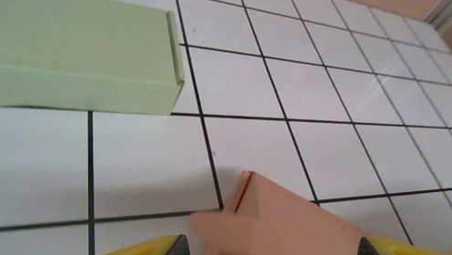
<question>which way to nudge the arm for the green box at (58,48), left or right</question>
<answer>I'm going with left.</answer>
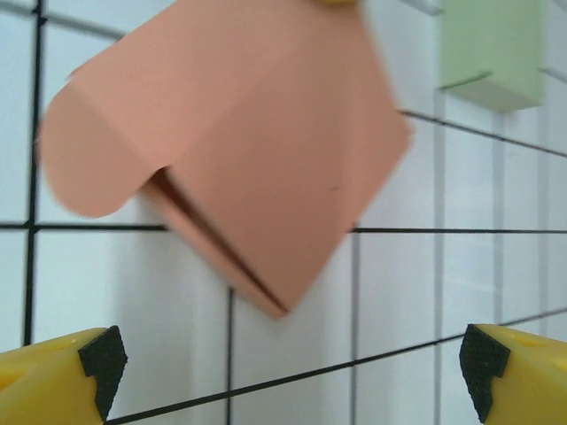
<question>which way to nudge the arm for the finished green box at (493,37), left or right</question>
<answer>I'm going with right.</answer>
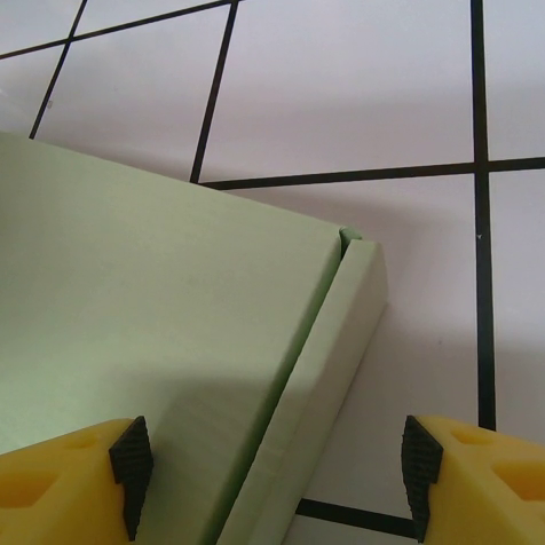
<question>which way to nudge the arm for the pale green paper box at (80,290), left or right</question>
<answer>I'm going with left.</answer>
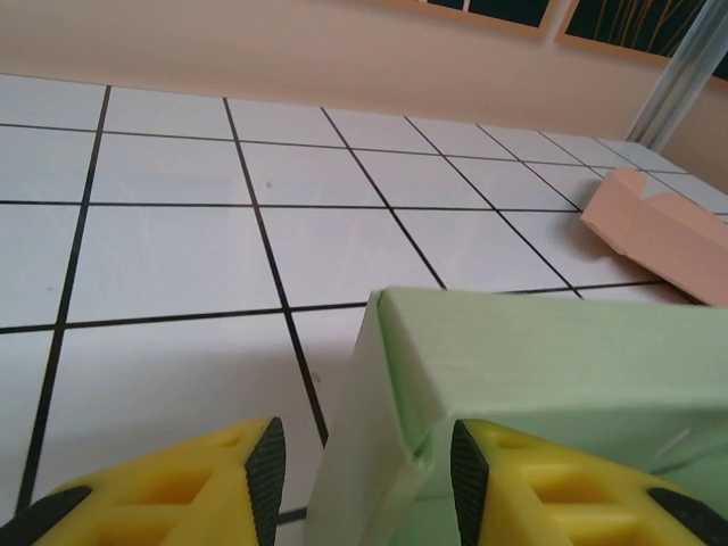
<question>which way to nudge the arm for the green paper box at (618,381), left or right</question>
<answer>I'm going with right.</answer>
